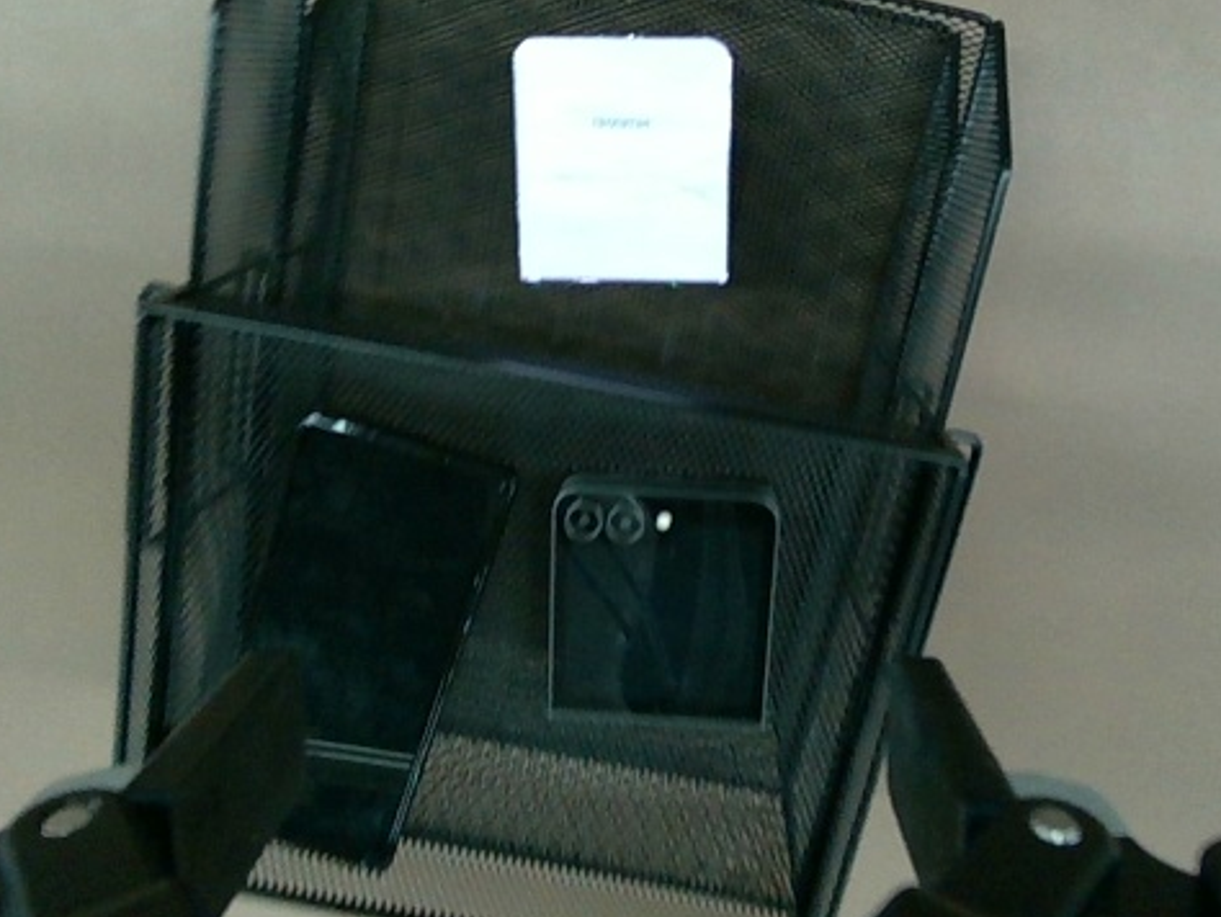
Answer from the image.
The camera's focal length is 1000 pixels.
Query: Quick one: depth of the squarish phone at x=663, y=601? In inches, please.
Result: 12.4 inches
Query: For my lab report, what is the width of the pale phone at x=622, y=158? In inches, please.
Result: 2.8 inches
Query: Check whether the width of the squarish phone at x=663, y=601 is under 6 inches.
Result: yes
Query: From where this photo was taken, how far away is the pale phone at x=622, y=158? In inches, please.
Result: 13.3 inches
Query: how far away is the slim phone at x=377, y=634 from the camera in this shot
In inches, please.
Result: 12.8 inches
